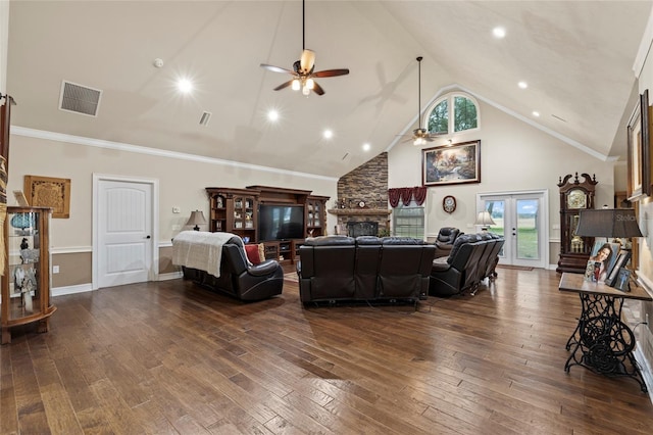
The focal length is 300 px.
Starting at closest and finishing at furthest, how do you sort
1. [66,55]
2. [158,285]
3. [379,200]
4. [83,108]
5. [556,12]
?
[556,12]
[66,55]
[83,108]
[158,285]
[379,200]

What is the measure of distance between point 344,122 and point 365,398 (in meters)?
6.87

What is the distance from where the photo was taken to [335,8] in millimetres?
4910

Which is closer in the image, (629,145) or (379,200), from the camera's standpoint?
(629,145)

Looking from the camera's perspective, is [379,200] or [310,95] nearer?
[310,95]

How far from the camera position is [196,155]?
6.76 m

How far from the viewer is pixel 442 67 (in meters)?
7.56

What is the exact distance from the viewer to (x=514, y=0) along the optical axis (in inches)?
110

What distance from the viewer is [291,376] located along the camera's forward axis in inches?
96.6

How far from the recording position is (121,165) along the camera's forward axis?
224 inches

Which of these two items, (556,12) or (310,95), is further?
(310,95)

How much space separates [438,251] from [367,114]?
3.96 m

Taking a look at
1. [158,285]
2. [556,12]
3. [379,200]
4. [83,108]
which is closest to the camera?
[556,12]

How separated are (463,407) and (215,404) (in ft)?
5.49

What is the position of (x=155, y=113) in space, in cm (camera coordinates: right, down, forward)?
(-305, -185, 542)

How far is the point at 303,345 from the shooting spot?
304cm

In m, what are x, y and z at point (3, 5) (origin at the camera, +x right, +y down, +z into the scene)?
(-2.74, -1.79, 2.58)

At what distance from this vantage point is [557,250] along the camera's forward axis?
24.4 feet

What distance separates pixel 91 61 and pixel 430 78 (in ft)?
23.6

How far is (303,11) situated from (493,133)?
20.6ft

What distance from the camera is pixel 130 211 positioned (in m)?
5.80

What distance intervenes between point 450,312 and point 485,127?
6.39m

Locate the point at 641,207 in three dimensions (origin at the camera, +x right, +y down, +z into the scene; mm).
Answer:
(2897, -89, 2799)
